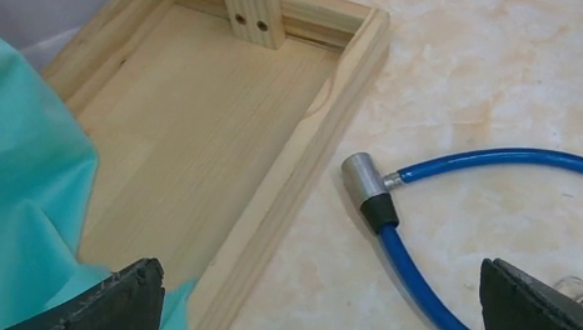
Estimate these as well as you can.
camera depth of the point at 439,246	375 mm
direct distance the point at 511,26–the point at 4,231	448 mm
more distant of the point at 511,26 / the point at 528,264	the point at 511,26
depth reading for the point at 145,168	443 mm
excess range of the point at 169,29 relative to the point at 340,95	131 mm
